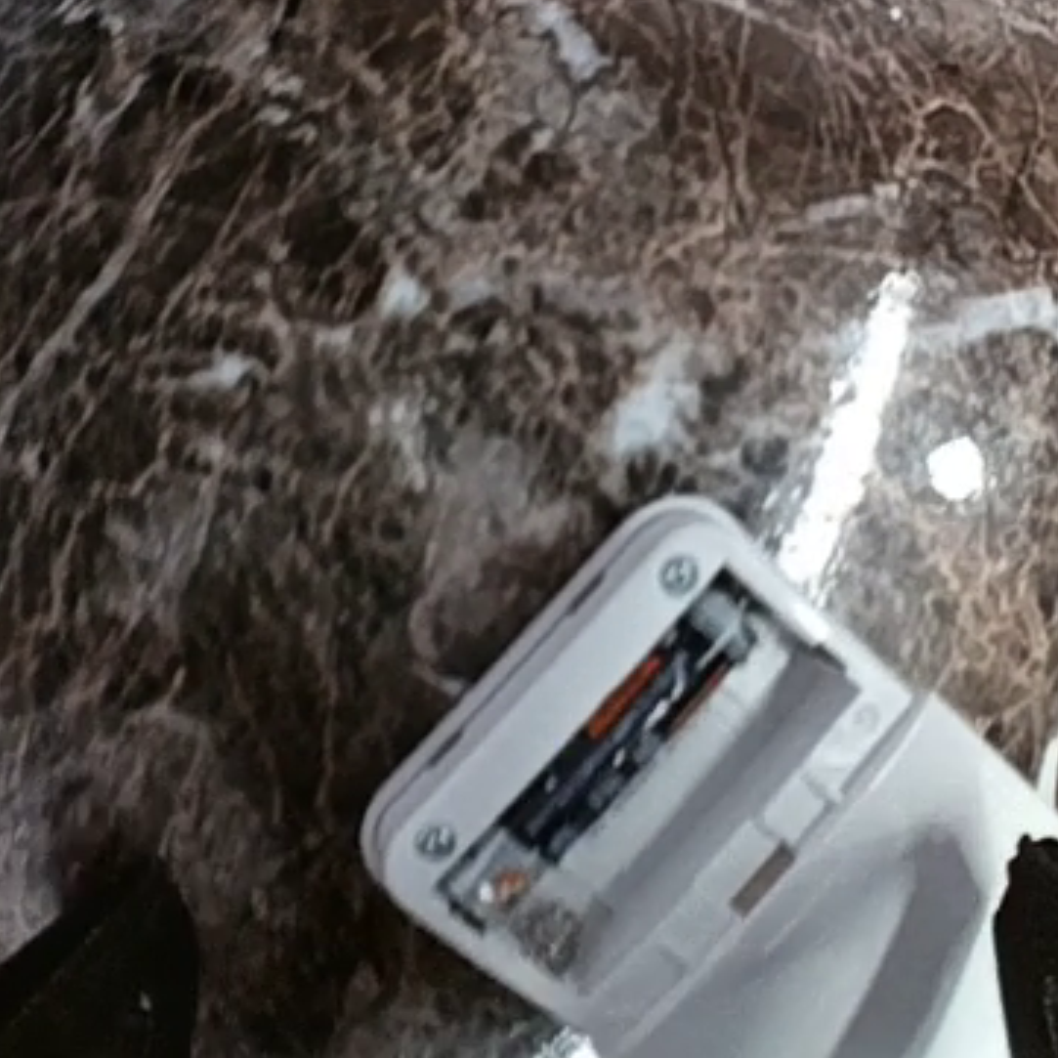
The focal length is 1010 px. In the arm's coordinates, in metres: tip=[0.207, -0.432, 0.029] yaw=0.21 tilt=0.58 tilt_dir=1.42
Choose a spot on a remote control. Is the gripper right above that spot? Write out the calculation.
Remote control: pixel (690, 851)
Spot straight below the gripper: (600, 917)
Gap right in the picture ≈ 0.009 m
Gap up in the picture ≈ 0.006 m
Picture right, in the arm's axes = (cos(yaw), sin(yaw)) = (cos(0.21), sin(0.21)) = (0.978, 0.208)
Picture up, in the arm's axes = (-sin(yaw), cos(yaw)) = (-0.208, 0.978)
Move = gap right × picture right + gap up × picture up = 0.009 × (0.978, 0.208) + 0.006 × (-0.208, 0.978) = (0.008, 0.008) m
Target = tip + move = (0.207, -0.432) + (0.008, 0.008) = (0.215, -0.424) m
Length of the move = √(0.008² + 0.008²) = 0.011 m
Lined up (within 0.02 m)? 0.011 < 0.02, so yes
